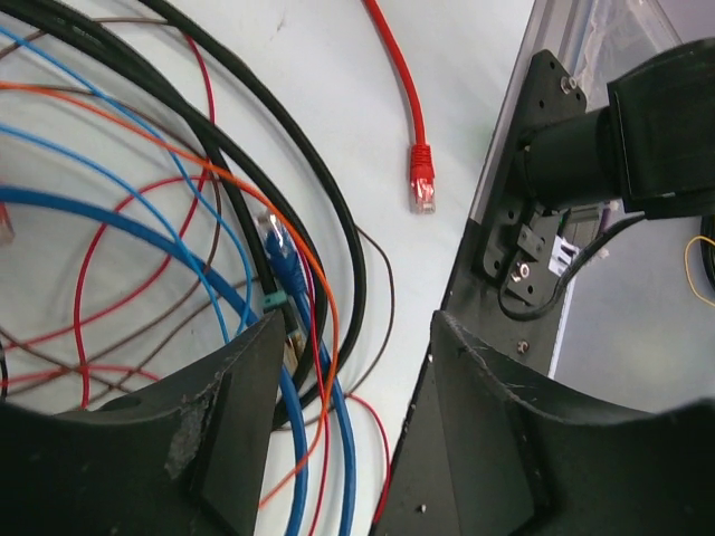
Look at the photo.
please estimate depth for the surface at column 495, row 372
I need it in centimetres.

9.2

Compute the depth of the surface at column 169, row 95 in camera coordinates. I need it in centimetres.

18.3

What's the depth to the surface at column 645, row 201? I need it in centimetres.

24.8

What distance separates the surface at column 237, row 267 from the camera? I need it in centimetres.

20.9

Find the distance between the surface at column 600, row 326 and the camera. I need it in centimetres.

38.0

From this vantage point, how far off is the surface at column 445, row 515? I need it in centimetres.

27.0

